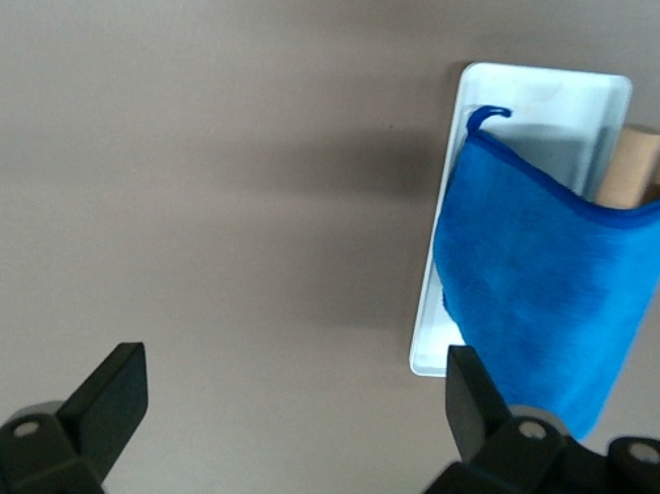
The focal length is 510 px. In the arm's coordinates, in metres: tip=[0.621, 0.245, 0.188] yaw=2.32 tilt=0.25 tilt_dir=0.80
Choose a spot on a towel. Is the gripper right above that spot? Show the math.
Towel: pixel (556, 277)
Spot straight below the gripper: (309, 182)
Error right in the picture ≈ 0.120 m
Error up in the picture ≈ -0.011 m
Picture right, in the arm's axes = (cos(yaw), sin(yaw)) = (cos(2.32), sin(2.32)) = (-0.681, 0.732)
Picture up, in the arm's axes = (-sin(yaw), cos(yaw)) = (-0.732, -0.681)
Move = error right · picture right + error up · picture up = 0.120 · (-0.681, 0.732) + (-0.011) · (-0.732, -0.681) = (-0.074, 0.095) m
Target = tip + move = (0.621, 0.245) + (-0.074, 0.095) = (0.547, 0.340) m
Distance to move = √((-0.074)² + 0.095²) = 0.120 m
Lined up (within 0.02 m)? 0.120 ≥ 0.02, so no
